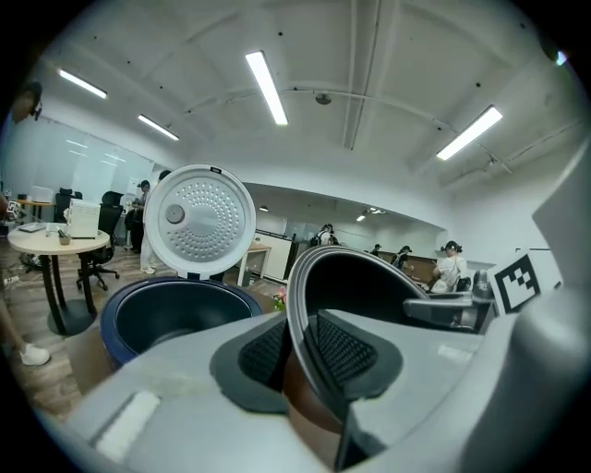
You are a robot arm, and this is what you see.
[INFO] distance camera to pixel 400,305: 182mm
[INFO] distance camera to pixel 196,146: 3533mm
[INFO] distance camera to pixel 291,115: 2330mm
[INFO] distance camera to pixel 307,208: 5485mm
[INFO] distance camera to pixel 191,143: 3477mm
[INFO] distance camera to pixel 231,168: 3269mm
